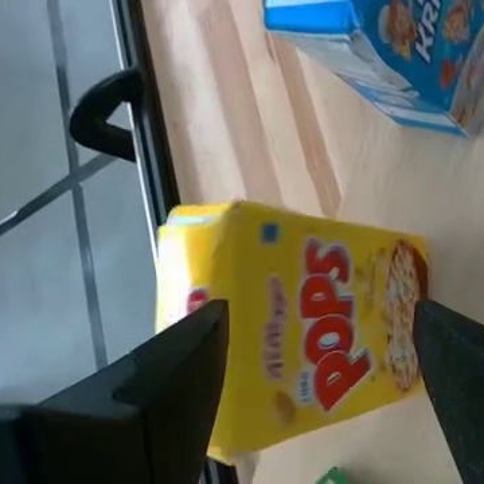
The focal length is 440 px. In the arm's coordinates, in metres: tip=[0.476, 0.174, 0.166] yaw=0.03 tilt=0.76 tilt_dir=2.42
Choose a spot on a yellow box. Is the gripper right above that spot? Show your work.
Yellow box: at (305, 338)
Where the gripper would land: (458, 313)
Error right in the picture ≈ -0.025 m
Error up in the picture ≈ -0.007 m
Picture right, in the arm's axes = (cos(yaw), sin(yaw)) = (cos(0.03), sin(0.03)) = (1.000, 0.030)
Picture up, in the arm's axes = (-sin(yaw), cos(yaw)) = (-0.030, 1.000)
Move = error right · picture right + error up · picture up = -0.025 · (1.000, 0.030) + (-0.007) · (-0.030, 1.000) = (-0.025, -0.008) m
Target = tip + move = (0.476, 0.174) + (-0.025, -0.008) = (0.451, 0.166) m
Length of the move = √((-0.025)² + (-0.008)²) = 0.026 m
Lined up (within 0.02 m)? 0.026 ≥ 0.02, so no
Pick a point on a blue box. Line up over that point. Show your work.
Blue box: at (413, 47)
Where the gripper would land: (458, 313)
Error right in the picture ≈ 0.013 m (as if seen from straight overhead; perspective puts the point's pixel left of the landing spot)
Error up in the picture ≈ 0.089 m
Picture right, in the arm's axes = (cos(yaw), sin(yaw)) = (cos(0.03), sin(0.03)) = (1.000, 0.030)
Picture up, in the arm's axes = (-sin(yaw), cos(yaw)) = (-0.030, 1.000)
Move = error right · picture right + error up · picture up = 0.013 · (1.000, 0.030) + 0.089 · (-0.030, 1.000) = (0.010, 0.089) m
Target = tip + move = (0.476, 0.174) + (0.010, 0.089) = (0.486, 0.263) m
Length of the move = √(0.010² + 0.089²) = 0.090 m
Lined up before the move (within 0.02 m)? 0.090 ≥ 0.02, so no
